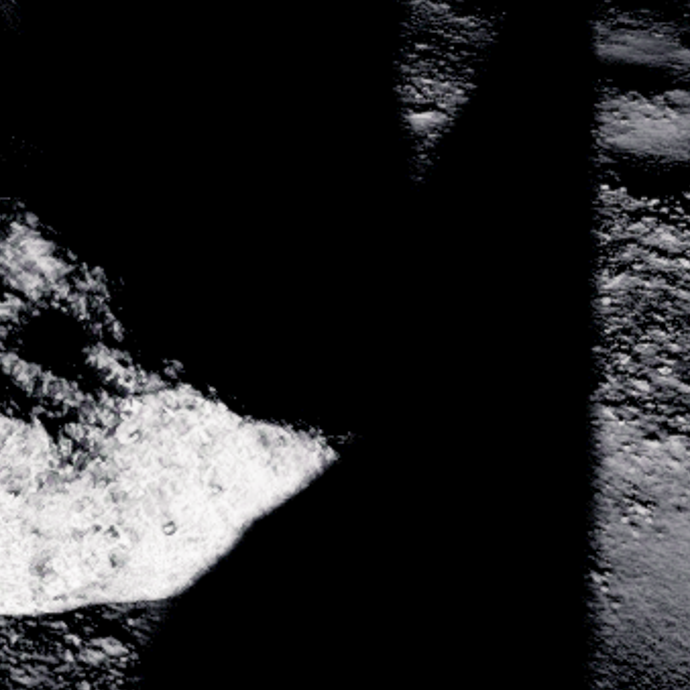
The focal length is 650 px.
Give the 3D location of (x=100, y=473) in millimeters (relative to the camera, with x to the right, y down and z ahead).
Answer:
(-945, 479, 2444)

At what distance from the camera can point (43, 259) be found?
7.07ft

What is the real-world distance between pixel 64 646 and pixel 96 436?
0.88m

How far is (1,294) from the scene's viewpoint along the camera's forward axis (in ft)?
6.71

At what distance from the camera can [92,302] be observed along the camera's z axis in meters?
2.36

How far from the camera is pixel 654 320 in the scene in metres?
3.69

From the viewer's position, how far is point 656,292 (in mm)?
3783

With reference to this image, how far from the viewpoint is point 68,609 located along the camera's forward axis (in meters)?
2.67

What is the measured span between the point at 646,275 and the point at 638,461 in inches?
42.7

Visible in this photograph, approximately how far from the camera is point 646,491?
3.23 metres

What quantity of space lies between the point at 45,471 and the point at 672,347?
301 cm

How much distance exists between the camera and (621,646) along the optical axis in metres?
2.91

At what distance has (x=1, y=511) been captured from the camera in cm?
225

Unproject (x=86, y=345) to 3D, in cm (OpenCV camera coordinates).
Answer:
(-99, 0, 236)

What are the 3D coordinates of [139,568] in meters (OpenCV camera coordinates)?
(-0.84, 0.88, 2.65)
